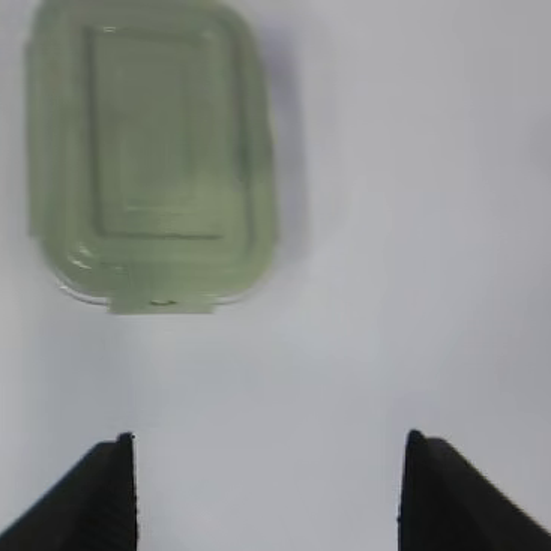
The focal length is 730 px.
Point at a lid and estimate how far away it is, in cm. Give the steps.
Position in the image: (153, 171)
Opposite edges: (31, 158), (272, 153)
Span in the image = √((272 − 31)² + (158 − 153)²) = 241 px
True span ≈ 10.4 cm
Distance = focal length × true span / span in the image = 730 × 10.4 / 241 = 31.5 cm
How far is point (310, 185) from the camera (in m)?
0.397
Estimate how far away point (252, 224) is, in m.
0.324
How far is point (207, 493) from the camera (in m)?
0.355
